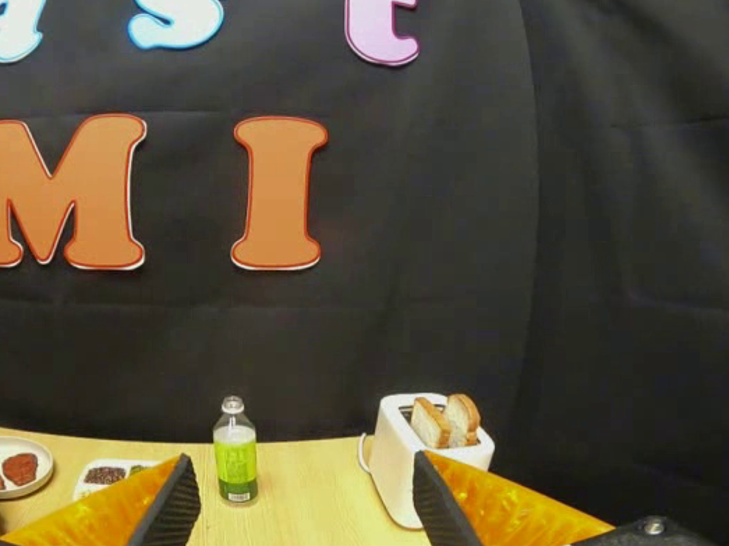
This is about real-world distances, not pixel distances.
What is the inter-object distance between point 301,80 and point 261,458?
0.799 meters

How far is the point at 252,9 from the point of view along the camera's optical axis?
70.2cm

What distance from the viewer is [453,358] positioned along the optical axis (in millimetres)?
938

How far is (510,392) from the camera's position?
0.997m

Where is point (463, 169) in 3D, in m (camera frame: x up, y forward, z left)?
(0.238, 0.877, -0.208)

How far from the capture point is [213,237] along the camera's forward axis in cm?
76.0

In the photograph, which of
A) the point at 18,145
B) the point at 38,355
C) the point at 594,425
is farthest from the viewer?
the point at 594,425

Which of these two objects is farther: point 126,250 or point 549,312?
point 549,312

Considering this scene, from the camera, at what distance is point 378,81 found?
31.54 inches

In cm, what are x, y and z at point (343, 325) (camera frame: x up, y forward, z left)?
(-11.5, 85.8, 3.9)

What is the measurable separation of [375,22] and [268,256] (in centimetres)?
58.6

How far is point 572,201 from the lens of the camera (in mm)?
863

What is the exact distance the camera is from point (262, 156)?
75.9 cm

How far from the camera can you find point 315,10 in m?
0.738

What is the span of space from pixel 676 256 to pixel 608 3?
0.631 m

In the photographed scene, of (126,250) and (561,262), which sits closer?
(126,250)

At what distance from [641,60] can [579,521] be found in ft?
3.109

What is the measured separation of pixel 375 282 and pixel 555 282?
0.395 meters

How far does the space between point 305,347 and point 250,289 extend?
17.0cm

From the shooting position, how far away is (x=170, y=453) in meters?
0.712

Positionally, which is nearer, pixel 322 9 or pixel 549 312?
pixel 322 9

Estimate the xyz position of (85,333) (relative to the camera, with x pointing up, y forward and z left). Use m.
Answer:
(-0.136, 0.715, 0.522)

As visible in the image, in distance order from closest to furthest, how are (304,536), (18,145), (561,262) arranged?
(304,536), (18,145), (561,262)
